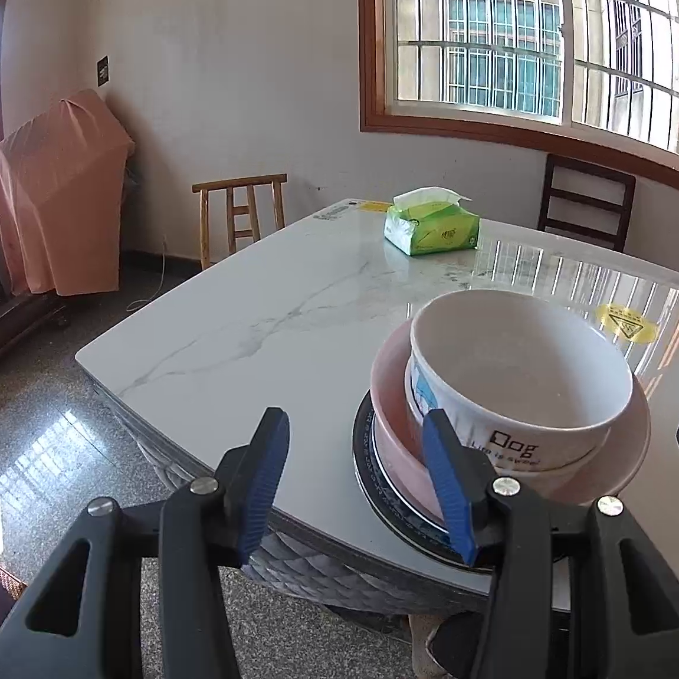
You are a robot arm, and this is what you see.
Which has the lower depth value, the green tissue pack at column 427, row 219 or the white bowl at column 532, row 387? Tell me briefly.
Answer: The white bowl is closer to the camera.
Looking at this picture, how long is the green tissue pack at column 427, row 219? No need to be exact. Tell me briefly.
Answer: About 151 mm, I think.
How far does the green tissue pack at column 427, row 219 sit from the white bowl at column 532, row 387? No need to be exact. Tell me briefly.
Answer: ~404 mm
